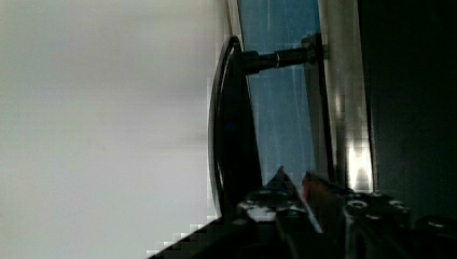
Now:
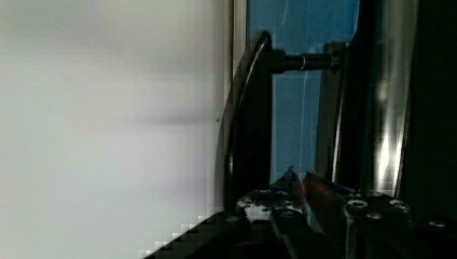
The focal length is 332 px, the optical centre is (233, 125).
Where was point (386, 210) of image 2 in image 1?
on the gripper
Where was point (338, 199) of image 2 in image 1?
on the gripper
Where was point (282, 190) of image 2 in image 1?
on the gripper
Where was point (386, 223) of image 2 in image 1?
on the gripper
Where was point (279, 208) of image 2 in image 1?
on the gripper
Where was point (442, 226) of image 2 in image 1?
on the gripper
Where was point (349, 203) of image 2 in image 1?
on the gripper
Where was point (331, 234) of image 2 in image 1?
on the gripper
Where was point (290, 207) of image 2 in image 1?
on the gripper
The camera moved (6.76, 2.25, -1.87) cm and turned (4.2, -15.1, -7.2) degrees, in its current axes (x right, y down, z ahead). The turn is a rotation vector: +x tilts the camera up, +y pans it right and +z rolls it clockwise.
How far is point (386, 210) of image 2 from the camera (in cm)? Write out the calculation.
Same point in image 1: it moves with the camera, so can't triangulate
Estimated depth ≈ 11.7 cm
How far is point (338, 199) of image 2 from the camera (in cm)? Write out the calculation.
Same point in image 1: it moves with the camera, so can't triangulate
Estimated depth ≈ 13.1 cm
